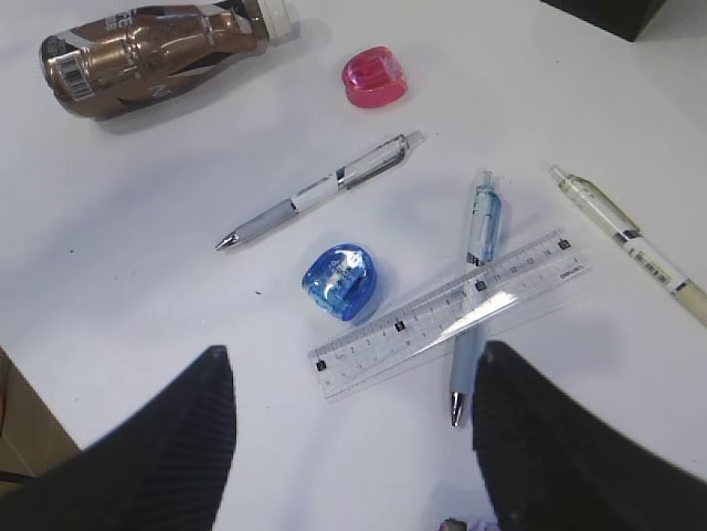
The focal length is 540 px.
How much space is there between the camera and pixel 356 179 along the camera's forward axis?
13.57 inches

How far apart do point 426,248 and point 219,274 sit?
13.0cm

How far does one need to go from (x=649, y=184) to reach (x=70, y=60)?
36.8cm

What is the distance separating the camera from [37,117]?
418 mm

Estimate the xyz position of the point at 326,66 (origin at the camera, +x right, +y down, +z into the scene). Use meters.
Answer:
(-0.021, -0.128, 0.392)

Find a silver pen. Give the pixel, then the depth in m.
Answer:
(319, 190), 0.342 m

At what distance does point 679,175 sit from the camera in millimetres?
318

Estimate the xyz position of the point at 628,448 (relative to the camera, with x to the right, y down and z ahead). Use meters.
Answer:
(0.039, 0.029, 0.078)

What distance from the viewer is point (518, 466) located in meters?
0.093

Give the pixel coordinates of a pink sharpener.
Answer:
(376, 77)

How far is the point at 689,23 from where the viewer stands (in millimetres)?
359

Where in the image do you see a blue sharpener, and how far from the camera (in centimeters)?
[340,281], 30.6 centimeters

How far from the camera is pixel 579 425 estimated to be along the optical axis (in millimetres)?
83

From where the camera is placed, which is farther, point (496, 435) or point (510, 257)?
point (510, 257)

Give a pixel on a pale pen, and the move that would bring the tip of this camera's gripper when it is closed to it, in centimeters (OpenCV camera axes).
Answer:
(636, 250), offset (15.5, -2.2, 17.7)

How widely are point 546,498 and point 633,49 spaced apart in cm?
35.7

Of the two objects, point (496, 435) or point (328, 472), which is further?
point (328, 472)

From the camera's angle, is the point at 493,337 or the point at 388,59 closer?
the point at 493,337

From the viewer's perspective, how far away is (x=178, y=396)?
9.2 centimetres

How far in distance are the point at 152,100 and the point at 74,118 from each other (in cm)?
6.9

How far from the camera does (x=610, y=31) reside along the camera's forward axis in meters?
0.365

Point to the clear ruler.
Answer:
(447,313)

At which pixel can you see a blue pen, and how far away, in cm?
(483, 230), 31.5 cm
